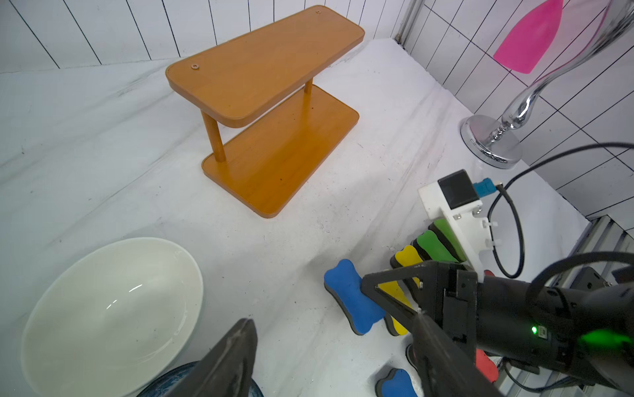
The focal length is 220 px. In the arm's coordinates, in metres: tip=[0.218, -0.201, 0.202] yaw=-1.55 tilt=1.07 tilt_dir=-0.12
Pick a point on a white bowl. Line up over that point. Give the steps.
White bowl: pixel (113, 319)
Spot straight below the gripper: (286, 344)
Gap right in the image ≈ -0.177 m
Gap up in the image ≈ 0.020 m
Image right, in the arm's axes = (cos(yaw), sin(yaw)) = (cos(-1.55), sin(-1.55)) = (0.021, -1.000)
Image up, in the arm's axes = (-sin(yaw), cos(yaw)) = (1.000, 0.021)
Move = gap right × image right + gap up × image up = -0.177 × (0.021, -1.000) + 0.020 × (1.000, 0.021) = (0.016, 0.177) m
Goal = tip + move = (0.218, -0.201) + (0.016, 0.177) = (0.234, -0.024) m
Distance to move = √(0.016² + 0.177²) = 0.178 m
Lined up already (within 0.02 m)? 0.178 ≥ 0.02, so no
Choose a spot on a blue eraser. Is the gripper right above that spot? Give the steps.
Blue eraser: pixel (342, 279)
Spot straight below the gripper: (286, 344)
Gap right in the image ≈ 0.048 m
Gap up in the image ≈ 0.054 m
Image right, in the arm's axes = (cos(yaw), sin(yaw)) = (cos(-1.55), sin(-1.55)) = (0.021, -1.000)
Image up, in the arm's axes = (-sin(yaw), cos(yaw)) = (1.000, 0.021)
Move = gap right × image right + gap up × image up = 0.048 × (0.021, -1.000) + 0.054 × (1.000, 0.021) = (0.055, -0.047) m
Goal = tip + move = (0.218, -0.201) + (0.055, -0.047) = (0.273, -0.248) m
Distance to move = √(0.055² + (-0.047)²) = 0.072 m
Lined up (within 0.02 m)? 0.072 ≥ 0.02, so no
